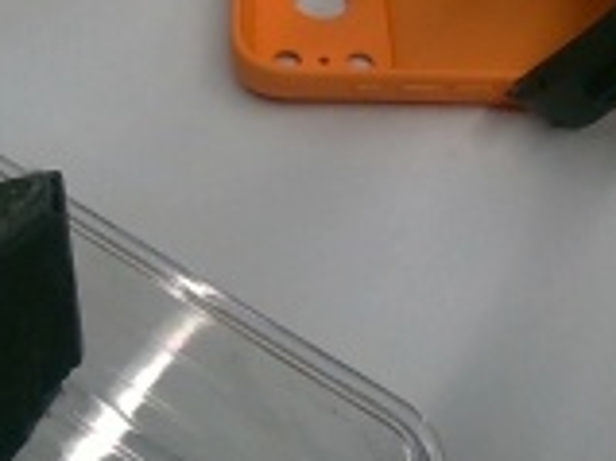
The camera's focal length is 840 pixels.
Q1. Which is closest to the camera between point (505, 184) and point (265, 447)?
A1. point (265, 447)

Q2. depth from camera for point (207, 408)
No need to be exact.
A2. approximately 0.18 m

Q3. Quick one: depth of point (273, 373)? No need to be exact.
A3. approximately 0.18 m

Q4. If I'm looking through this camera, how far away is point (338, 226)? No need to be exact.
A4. approximately 0.20 m

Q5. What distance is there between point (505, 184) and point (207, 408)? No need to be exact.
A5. approximately 0.09 m

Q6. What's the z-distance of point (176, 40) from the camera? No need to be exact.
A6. approximately 0.24 m

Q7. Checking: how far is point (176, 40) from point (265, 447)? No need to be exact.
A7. approximately 0.12 m

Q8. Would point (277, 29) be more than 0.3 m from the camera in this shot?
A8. no

